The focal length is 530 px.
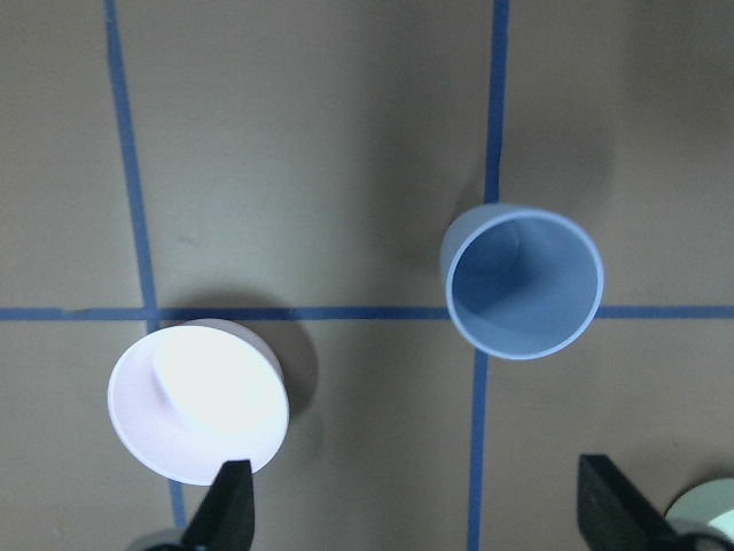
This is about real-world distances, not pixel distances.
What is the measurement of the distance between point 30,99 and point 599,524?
393 mm

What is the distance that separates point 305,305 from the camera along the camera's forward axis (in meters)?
0.382

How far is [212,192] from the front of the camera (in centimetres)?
36.1

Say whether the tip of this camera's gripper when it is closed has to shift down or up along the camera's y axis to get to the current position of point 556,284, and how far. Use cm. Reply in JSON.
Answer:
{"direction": "up", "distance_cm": 5.4}

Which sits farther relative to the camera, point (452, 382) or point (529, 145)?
point (452, 382)

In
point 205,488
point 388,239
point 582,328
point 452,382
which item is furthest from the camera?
point 205,488

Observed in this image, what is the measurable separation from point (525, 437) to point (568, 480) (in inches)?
2.09

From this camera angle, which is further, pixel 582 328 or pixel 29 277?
pixel 29 277

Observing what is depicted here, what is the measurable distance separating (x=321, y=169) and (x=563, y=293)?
0.566ft

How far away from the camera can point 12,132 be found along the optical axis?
0.351 metres

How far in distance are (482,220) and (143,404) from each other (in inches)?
10.70

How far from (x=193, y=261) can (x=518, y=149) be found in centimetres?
23.5

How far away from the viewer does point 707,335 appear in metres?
0.384

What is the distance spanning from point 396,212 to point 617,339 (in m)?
0.186

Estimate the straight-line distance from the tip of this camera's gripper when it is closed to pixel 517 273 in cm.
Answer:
22.1

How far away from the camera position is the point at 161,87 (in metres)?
0.342

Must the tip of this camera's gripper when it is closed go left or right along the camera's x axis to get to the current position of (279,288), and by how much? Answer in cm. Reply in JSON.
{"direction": "left", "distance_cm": 7.7}

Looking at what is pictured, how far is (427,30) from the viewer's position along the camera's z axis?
33.1 cm

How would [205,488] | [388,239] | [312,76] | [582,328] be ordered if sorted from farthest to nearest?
[205,488] > [388,239] > [312,76] > [582,328]

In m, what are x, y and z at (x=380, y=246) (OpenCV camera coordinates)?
(0.007, -0.022, 0.370)

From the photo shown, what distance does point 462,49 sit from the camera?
13.15 inches

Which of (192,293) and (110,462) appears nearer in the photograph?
(192,293)

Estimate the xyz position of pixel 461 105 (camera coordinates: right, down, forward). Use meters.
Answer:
(0.059, -0.111, 0.343)

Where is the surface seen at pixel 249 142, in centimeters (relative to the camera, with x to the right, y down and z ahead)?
(-8.0, -8.9, 35.1)

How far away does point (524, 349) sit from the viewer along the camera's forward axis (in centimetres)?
28.3

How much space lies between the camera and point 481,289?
0.361 metres

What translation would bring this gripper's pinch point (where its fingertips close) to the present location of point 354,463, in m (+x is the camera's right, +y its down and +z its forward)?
(-0.024, 0.088, 0.258)
